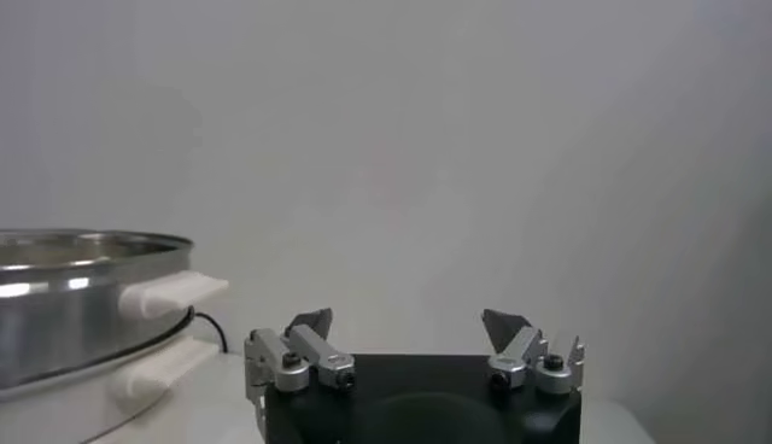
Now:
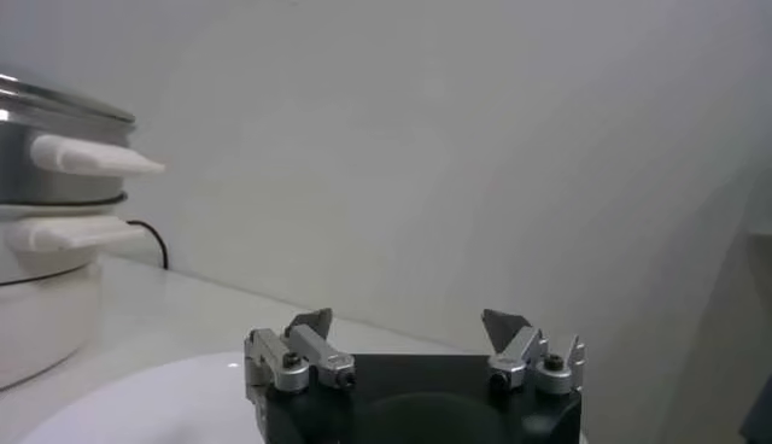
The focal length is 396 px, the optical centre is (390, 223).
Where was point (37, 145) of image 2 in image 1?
[123, 300]
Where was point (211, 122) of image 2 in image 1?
[246, 205]
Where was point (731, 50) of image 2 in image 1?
[751, 43]
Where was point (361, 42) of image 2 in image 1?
[376, 105]
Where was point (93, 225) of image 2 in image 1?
[175, 355]
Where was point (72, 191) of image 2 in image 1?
[153, 328]
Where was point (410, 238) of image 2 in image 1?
[458, 285]
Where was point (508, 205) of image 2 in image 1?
[551, 237]
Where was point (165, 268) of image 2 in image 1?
[225, 352]
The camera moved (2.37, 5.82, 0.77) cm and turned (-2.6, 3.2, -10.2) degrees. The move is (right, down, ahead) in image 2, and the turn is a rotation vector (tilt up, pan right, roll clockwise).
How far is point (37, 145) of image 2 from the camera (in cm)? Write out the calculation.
Same point in image 1: (123, 300)
Lens distortion: small
With the camera's turn undone = (123, 300) rotated by (2.6, -3.2, 10.2) degrees = (83, 232)
Shift in y = 232 - 145 = 87 px
Pixels from centre = 232 - 223 = 9 px
Depth = (focal length × move down - pixels from centre × move ahead) / shift = (396 × 5.82 - 9 × 0.77) / 87 = (2304.72 - 6.93) / 87 = 2297.79 / 87 = 26.4 cm
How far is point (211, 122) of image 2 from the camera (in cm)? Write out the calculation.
Same point in image 1: (246, 205)
Lens distortion: small
With the camera's turn undone = (246, 205) rotated by (2.6, -3.2, 10.2) degrees = (227, 159)
Shift in y = 159 - 122 = 37 px
Pixels from centre = 159 - 223 = -64 px
Depth = (focal length × move down - pixels from centre × move ahead) / shift = (396 × 5.82 - (-64) × 0.77) / 37 = (2304.72 - (-49.28)) / 37 = 2354 / 37 = 63.6 cm
